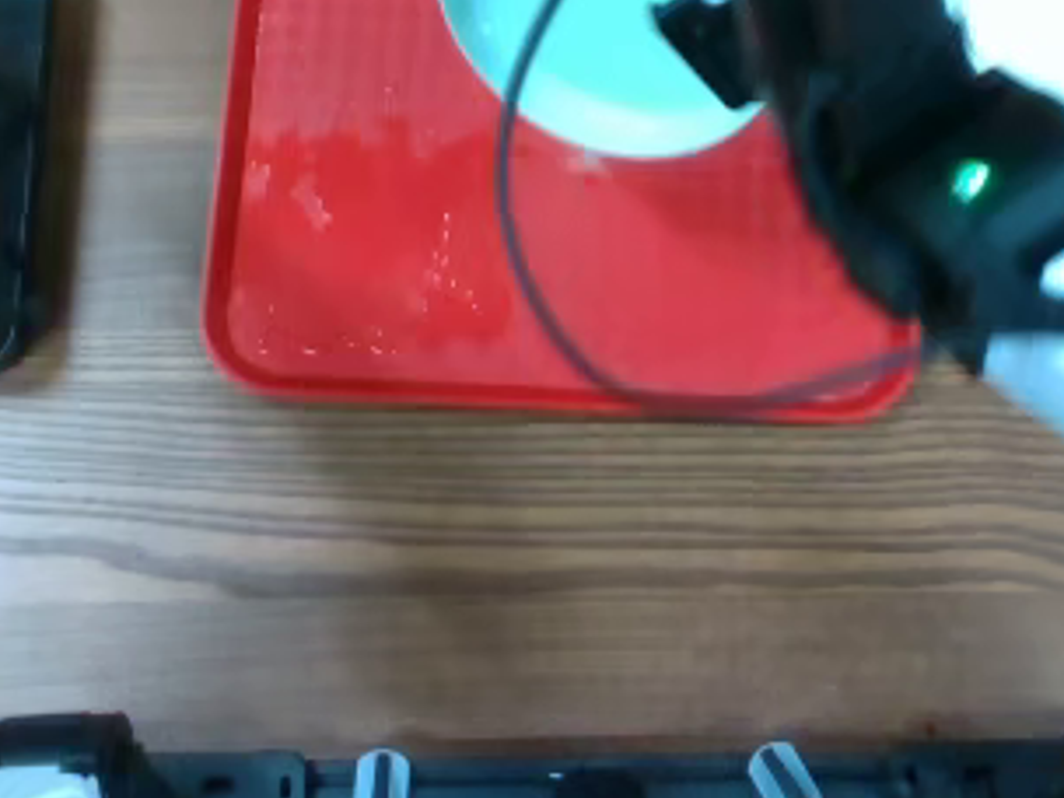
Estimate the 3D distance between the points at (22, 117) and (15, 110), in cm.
0.4
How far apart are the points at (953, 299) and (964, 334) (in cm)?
1.6
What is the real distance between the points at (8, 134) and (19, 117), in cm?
0.9
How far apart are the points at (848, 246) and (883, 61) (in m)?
0.061
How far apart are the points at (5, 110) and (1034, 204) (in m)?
0.399
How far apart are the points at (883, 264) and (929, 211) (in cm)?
2.2
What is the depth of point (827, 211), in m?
0.538
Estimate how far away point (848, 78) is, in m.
0.520
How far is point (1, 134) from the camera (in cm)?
64.8
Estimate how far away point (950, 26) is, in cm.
52.3
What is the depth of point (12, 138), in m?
0.650
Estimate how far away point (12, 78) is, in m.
0.639
